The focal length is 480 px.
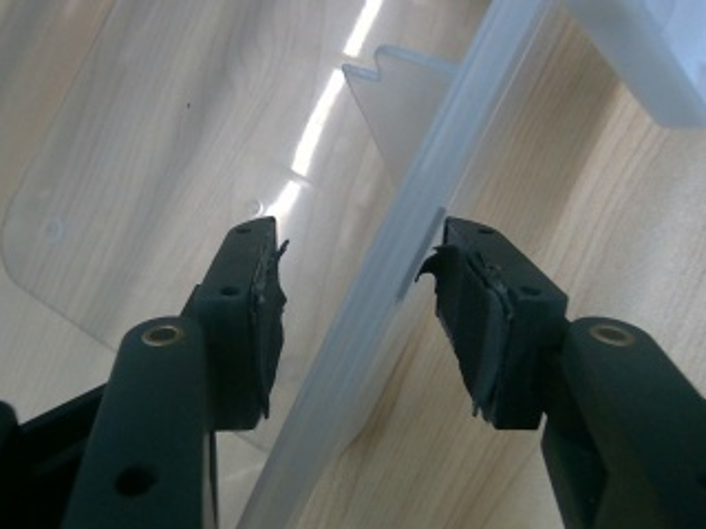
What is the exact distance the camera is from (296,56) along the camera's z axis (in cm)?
17.8

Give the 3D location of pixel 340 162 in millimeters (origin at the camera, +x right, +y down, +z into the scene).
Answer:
(-5, -36, 168)

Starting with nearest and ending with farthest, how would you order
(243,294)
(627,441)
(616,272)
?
(627,441), (243,294), (616,272)

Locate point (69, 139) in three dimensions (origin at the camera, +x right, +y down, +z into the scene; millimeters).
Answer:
(-120, -53, 195)

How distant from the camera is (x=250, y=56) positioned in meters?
0.182

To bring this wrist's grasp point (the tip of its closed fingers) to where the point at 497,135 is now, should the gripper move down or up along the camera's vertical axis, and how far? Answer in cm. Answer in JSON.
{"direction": "up", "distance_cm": 4.4}

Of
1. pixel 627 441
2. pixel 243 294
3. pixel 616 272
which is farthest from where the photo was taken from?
pixel 616 272

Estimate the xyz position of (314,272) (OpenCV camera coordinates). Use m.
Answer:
(-0.013, 0.003, 0.164)

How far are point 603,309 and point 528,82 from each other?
7.6 centimetres

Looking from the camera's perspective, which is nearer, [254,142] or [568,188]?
[568,188]

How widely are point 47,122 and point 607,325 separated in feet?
0.730

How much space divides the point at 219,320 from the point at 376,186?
10.0 centimetres

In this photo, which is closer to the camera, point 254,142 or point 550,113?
point 550,113

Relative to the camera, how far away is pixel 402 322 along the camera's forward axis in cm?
15.6

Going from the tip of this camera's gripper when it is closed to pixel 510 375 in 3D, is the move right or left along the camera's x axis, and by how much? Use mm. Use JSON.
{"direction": "right", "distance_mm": 22}

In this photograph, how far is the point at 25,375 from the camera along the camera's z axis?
18.4 cm

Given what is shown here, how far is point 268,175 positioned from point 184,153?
0.122ft

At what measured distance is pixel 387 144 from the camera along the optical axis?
6.51 inches

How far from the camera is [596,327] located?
7.7cm

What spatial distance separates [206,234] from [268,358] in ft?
0.331

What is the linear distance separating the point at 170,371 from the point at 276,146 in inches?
4.88

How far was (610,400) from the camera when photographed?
2.45 inches

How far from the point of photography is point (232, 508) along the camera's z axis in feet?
0.522

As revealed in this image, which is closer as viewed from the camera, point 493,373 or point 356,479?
point 493,373

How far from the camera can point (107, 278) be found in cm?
18.2

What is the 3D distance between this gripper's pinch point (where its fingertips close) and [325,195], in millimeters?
63

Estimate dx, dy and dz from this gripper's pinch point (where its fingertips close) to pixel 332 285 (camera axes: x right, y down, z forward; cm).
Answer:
(-1.1, 0.5, 5.0)
